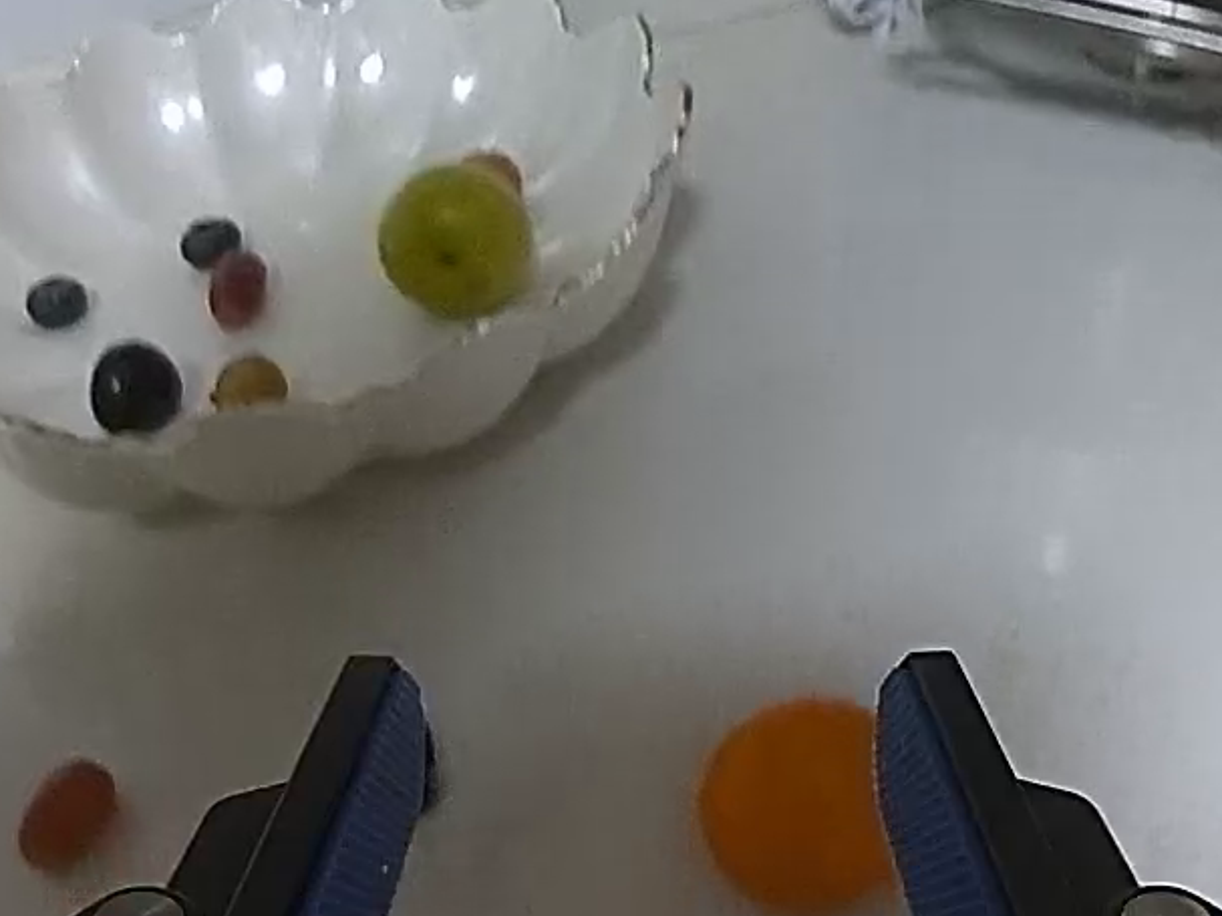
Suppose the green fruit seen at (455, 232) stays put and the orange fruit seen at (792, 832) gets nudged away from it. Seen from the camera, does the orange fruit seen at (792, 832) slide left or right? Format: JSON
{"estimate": "right"}
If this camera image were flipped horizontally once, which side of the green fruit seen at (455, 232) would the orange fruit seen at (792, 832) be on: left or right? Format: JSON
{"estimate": "left"}
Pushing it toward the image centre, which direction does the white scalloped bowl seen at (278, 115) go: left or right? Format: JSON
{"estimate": "right"}
